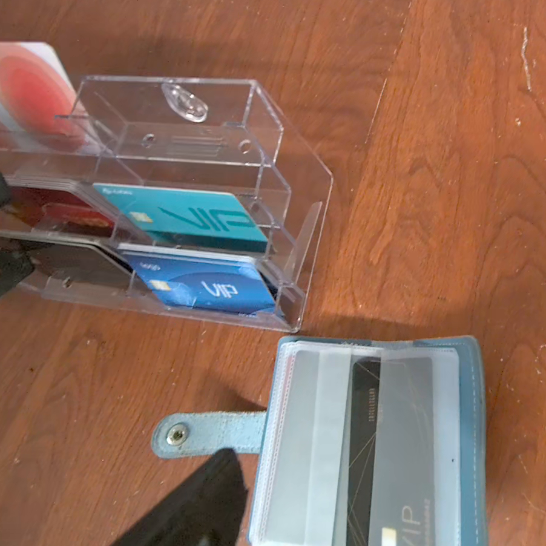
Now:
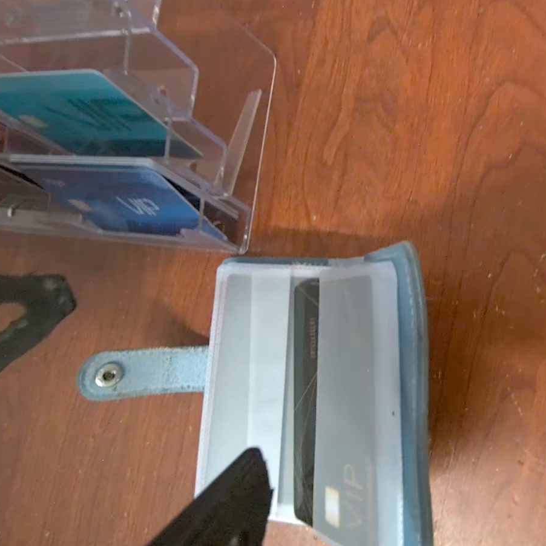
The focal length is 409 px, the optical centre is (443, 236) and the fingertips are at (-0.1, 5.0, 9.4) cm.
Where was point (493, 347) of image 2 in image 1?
[504, 416]
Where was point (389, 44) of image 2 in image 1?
[426, 178]
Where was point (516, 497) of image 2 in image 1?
[522, 541]
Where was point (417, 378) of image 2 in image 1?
[476, 431]
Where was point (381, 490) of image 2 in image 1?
[439, 523]
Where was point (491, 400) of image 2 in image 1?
[502, 461]
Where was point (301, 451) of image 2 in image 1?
[356, 501]
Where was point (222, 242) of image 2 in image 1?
[283, 322]
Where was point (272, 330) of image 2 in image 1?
[332, 398]
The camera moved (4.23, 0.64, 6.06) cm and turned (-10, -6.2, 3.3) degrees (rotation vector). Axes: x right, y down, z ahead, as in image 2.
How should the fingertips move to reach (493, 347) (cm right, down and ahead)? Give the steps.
Match in image 1: (504, 416)
Lens distortion: small
With the camera's turn undone = (504, 416) rotated by (10, 6.2, -3.3) degrees = (553, 334)
Shift in x = 553 - 493 = 60 px
Pixels from centre = 553 - 443 = 110 px
Depth = (focal length * move right - pixels from centre * move ahead) / shift = (409 * 4.23 - 110 * 6.06) / 60 = (1730.07 - 666.6) / 60 = 1063.47 / 60 = 17.7 cm
Right of the camera ~ 2.2 cm
Down from the camera ~ 4.5 cm
From the fingertips = (right, down, depth) - fingertips = (2.2, 4.5, 17.7) - (-0.1, 5.0, 9.4) = (2.3, -0.5, 8.3) cm
Between the fingers? no
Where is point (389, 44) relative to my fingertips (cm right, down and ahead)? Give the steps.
Match in image 1: (426, 178)
Lens distortion: small
With the camera's turn undone = (426, 178) rotated by (10, 6.2, -3.3) degrees = (465, 102)
Shift in x = 465 - 389 = 76 px
Pixels from centre = 465 - 443 = 22 px
Depth = (focal length * move right - pixels from centre * move ahead) / shift = (409 * 4.23 - 22 * 6.06) / 76 = (1730.07 - 133.32) / 76 = 1596.75 / 76 = 21.0 cm
Right of the camera ~ -2.8 cm
Down from the camera ~ -9.3 cm
From the fingertips = (right, down, depth) - fingertips = (-2.8, -9.3, 21.0) - (-0.1, 5.0, 9.4) = (-2.7, -14.3, 11.6) cm
Between the fingers? no
